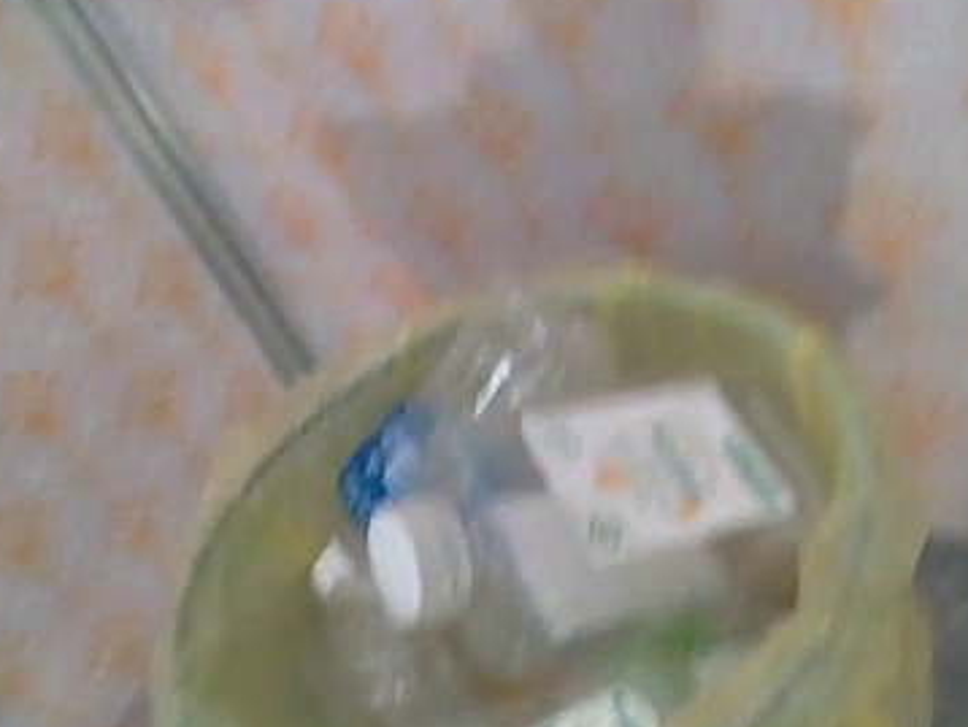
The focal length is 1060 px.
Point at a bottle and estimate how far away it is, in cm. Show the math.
Pixel: (506, 571)
Edge pixels: (380, 590), (726, 580)
Size in the image = √((726 − 380)² + (590 − 580)²) = 346 px
Physical size ≈ 11.9 cm
Depth = focal length × physical size / size in the image = 1060 × 11.9 / 346 = 36.5 cm
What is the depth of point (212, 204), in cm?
78.7
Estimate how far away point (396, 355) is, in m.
0.47
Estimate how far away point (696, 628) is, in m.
0.37
